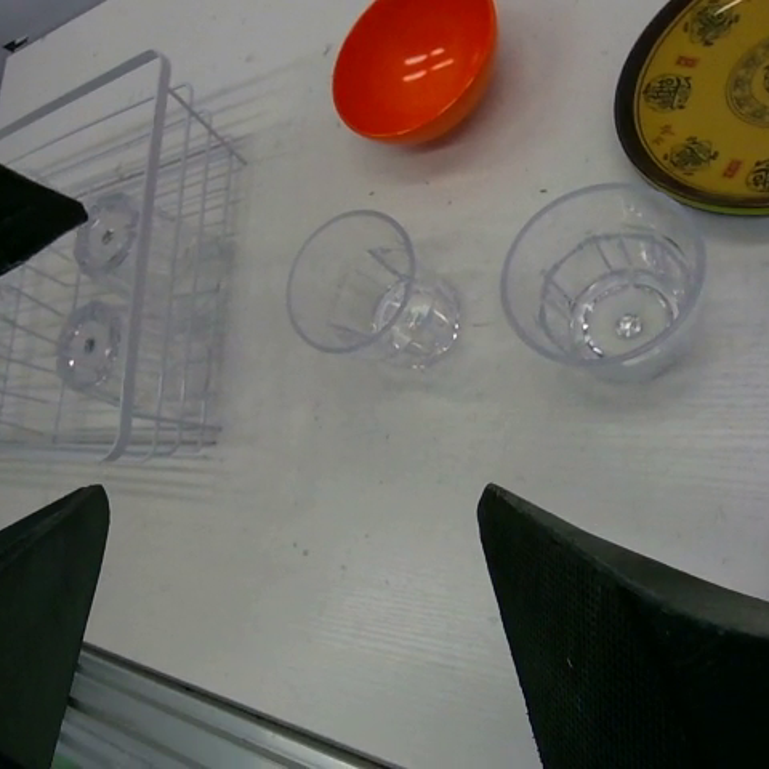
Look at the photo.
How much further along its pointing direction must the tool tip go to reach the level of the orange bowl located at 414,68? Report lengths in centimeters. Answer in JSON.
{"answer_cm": 36.3}
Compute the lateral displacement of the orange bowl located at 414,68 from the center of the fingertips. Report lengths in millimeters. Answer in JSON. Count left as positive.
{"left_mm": -82}
